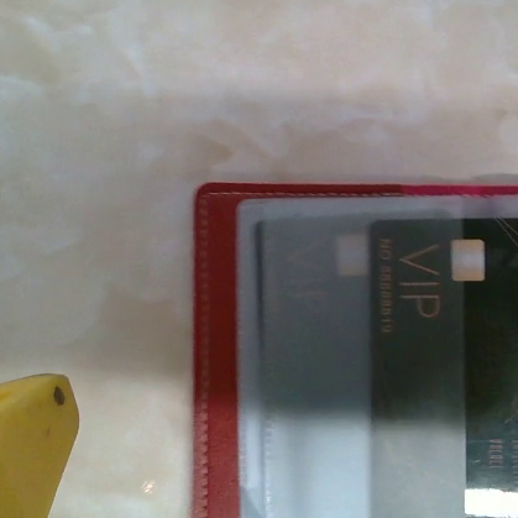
To face the red card holder at x=215, y=412 head-on, the hand should translate 0.029 metres left and 0.036 metres down.
The camera is separated from the red card holder at x=215, y=412 by 0.138 metres.
The lateral shift required before the jaws line up with the pocketed credit card at x=474, y=319 is 0.042 metres right.
In the pointing direction, the distance still to close between the jaws and the pocketed credit card at x=474, y=319 is 0.037 metres.
